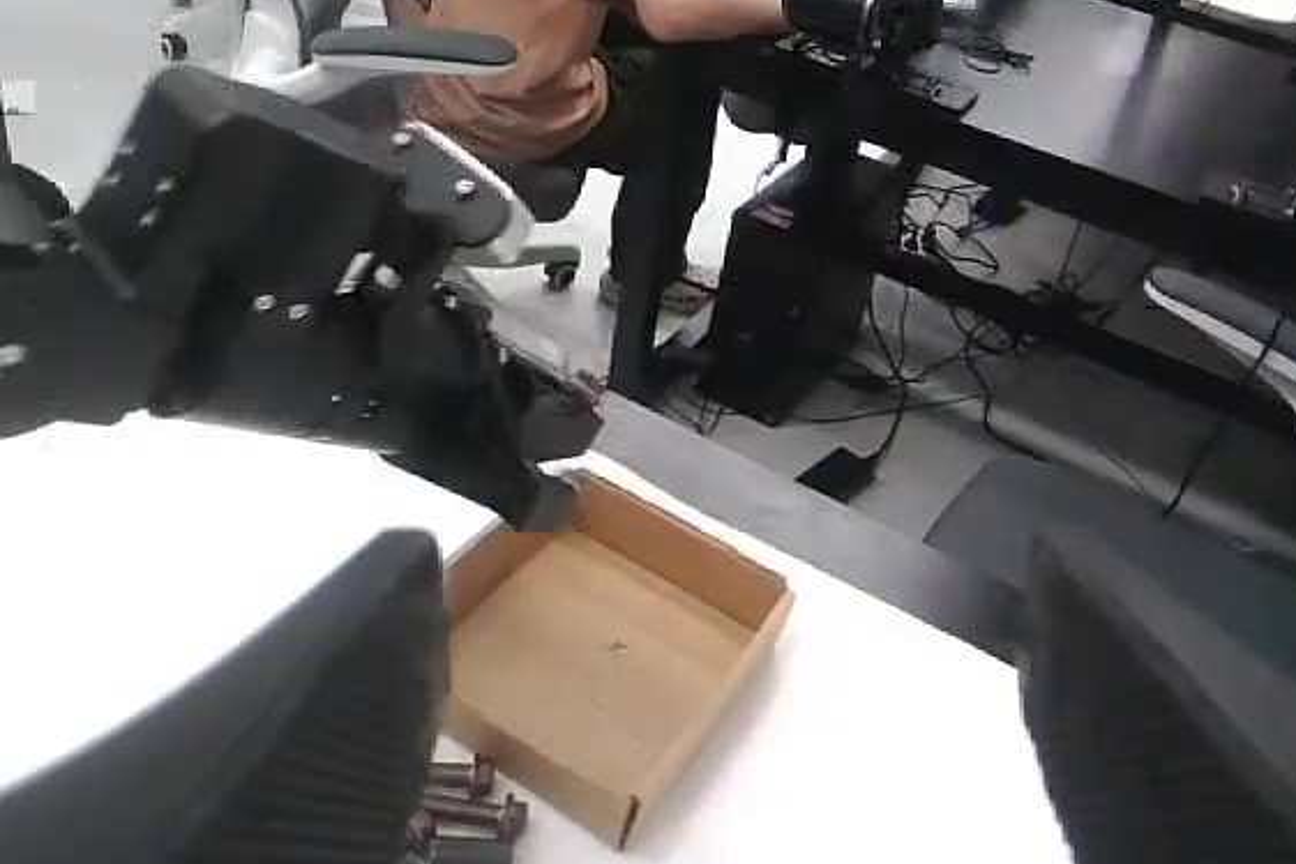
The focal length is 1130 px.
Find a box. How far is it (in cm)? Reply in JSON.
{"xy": [554, 782], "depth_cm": 50.4}
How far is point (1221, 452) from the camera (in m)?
2.106
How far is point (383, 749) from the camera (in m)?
0.103
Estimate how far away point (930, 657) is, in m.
0.633
